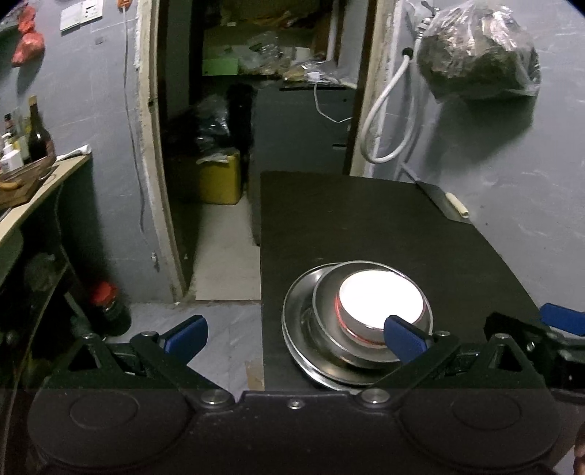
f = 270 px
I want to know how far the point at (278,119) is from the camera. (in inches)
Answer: Around 43.2 in.
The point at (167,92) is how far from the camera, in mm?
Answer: Around 1324 mm.
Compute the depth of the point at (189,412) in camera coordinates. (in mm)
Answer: Around 51 mm.
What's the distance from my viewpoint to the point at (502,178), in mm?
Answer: Around 444 mm.
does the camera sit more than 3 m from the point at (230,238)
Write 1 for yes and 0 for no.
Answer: 0
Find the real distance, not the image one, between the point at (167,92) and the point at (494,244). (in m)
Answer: Around 1.769 m.
